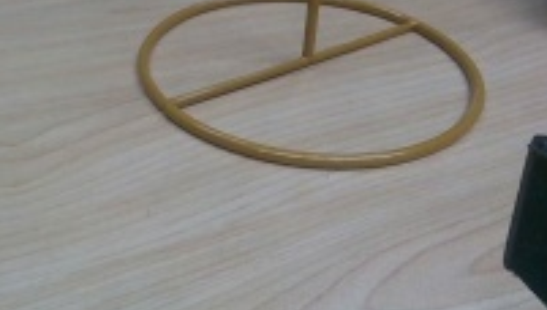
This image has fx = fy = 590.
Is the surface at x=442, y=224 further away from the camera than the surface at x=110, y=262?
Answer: yes
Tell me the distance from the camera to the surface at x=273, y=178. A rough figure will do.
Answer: It's 22 cm away.
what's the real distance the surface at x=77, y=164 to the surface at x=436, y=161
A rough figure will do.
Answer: approx 14 cm
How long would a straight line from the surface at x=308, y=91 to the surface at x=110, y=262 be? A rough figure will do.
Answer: Looks like 13 cm.
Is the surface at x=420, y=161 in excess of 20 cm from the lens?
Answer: yes
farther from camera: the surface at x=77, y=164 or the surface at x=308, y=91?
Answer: The surface at x=308, y=91 is deeper.
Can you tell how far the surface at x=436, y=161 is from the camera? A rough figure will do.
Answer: Roughly 24 cm.
